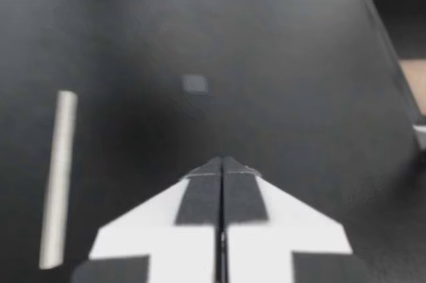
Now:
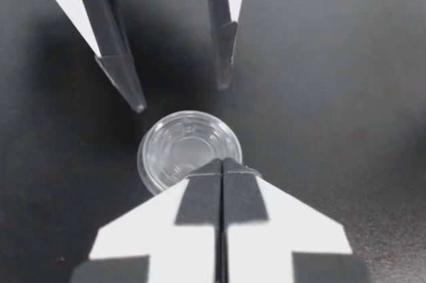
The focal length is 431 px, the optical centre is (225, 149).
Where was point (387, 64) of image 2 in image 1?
[352, 140]
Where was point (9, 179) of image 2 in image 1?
[93, 226]
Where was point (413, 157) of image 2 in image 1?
[370, 208]
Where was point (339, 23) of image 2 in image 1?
[317, 111]
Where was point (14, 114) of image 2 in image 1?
[94, 181]
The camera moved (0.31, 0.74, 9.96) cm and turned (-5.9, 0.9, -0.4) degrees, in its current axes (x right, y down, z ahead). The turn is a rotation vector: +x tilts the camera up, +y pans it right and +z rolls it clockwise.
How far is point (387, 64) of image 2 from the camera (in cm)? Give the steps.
In image 1: (352, 140)
Lens distortion: small
Corrected for the turn = (352, 140) rotated by (5.9, -0.9, 0.4) degrees = (346, 96)
Disparity in x = 346 - 387 = -41 px
Pixels from centre = 346 - 225 = 121 px
Depth = (focal length * move right - pixels from centre * move ahead) / disparity = (431 * 0.31 - 121 * 9.96) / (-41) = (133.61 - 1205.16) / (-41) = -1071.55 / (-41) = 26.1 cm
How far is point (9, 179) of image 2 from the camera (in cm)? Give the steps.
In image 1: (93, 226)
Lens distortion: small
Corrected for the turn = (93, 226) rotated by (5.9, -0.9, 0.4) degrees = (87, 180)
Disparity in x = 87 - 9 = 78 px
Pixels from centre = 87 - 225 = -138 px
Depth = (focal length * move right - pixels from centre * move ahead) / disparity = (431 * 0.31 - (-138) * 9.96) / 78 = (133.61 - (-1374.48)) / 78 = 1508.09 / 78 = 19.3 cm
